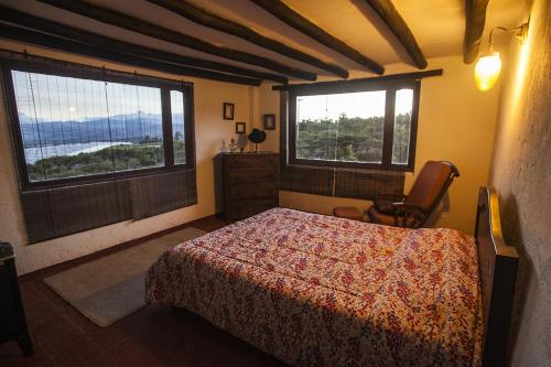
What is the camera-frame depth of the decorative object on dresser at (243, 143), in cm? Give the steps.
Edges: (242, 133), (242, 152)
Real size parallel to the image plane: about 34.0 cm
Apparent size = 152 - 133 = 19 px
Focal length: about 280 px
Distance = focal length * real size / apparent size = 280 * 34.0 / 19 = 501.1 cm
